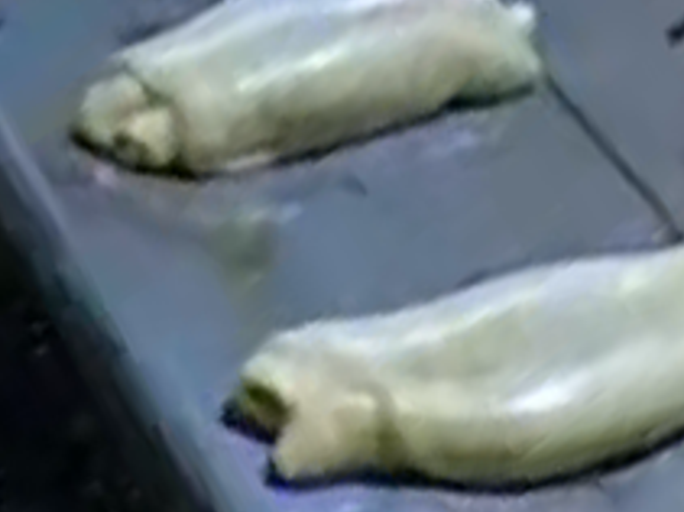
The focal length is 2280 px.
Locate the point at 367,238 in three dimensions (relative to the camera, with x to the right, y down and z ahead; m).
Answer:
(0.005, -0.004, 0.490)

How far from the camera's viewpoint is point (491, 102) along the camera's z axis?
513 millimetres

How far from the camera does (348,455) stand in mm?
423

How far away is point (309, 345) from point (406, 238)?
67 mm

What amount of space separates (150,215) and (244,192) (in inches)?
0.83

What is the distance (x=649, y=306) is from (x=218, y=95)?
0.104m

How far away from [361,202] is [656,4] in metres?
0.114

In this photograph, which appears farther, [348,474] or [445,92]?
[445,92]

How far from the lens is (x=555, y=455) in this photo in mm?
433

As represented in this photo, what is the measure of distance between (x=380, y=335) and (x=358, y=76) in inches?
3.38

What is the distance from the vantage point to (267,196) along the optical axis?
0.490 meters

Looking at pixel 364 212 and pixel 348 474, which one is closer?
pixel 348 474

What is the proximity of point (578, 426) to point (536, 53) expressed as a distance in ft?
0.391

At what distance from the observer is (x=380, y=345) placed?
434 mm

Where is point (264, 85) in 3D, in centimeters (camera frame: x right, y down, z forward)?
(-1.7, -3.7, 49.0)

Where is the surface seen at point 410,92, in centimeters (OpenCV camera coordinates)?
(1.5, -3.6, 50.7)

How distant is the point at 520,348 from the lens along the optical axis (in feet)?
1.439

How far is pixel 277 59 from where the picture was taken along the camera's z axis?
49.3cm

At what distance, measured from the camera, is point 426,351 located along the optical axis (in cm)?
43.4
